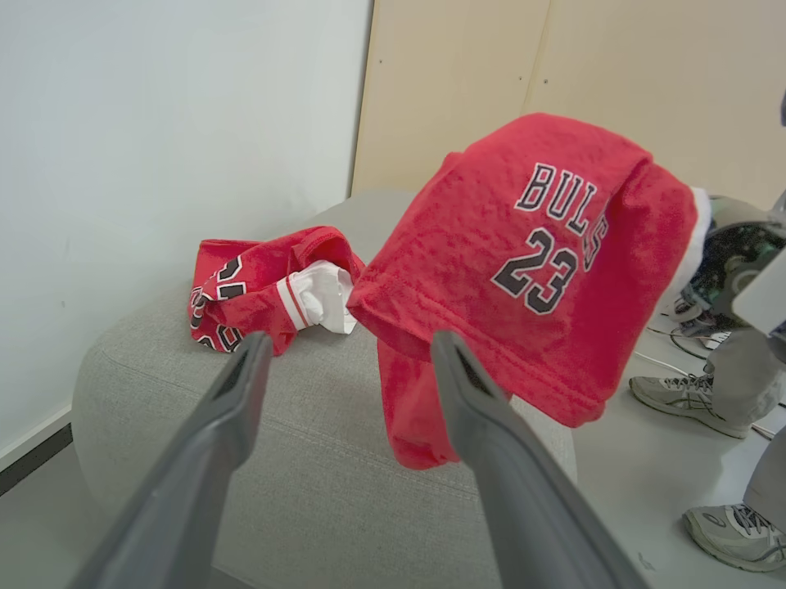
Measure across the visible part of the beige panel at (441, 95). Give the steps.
Physical span ≈ 55.3 cm
Edge pixels: (364, 86), (523, 106)
Apparent span = √((523 - 364)² + (106 - 86)²) = 160 px
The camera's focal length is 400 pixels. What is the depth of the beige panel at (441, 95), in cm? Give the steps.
Depth = focal length · physical span / apparent span = 400 · 55.3 / 160 = 138.2 cm
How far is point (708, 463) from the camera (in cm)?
84.6
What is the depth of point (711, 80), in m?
1.162
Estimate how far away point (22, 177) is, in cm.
52.0
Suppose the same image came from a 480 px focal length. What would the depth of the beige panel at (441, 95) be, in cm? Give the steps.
Depth = focal length · physical span / apparent span = 480 · 55.3 / 160 = 165.9 cm
